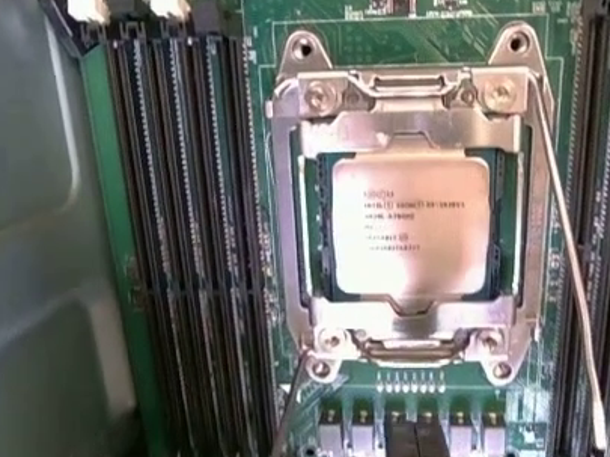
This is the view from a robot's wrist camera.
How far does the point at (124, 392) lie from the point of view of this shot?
19.8 cm

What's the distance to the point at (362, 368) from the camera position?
18.2 cm

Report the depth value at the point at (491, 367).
17.3 cm

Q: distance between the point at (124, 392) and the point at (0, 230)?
7.6 cm

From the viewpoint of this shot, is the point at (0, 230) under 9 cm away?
no

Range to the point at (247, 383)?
18.9 cm

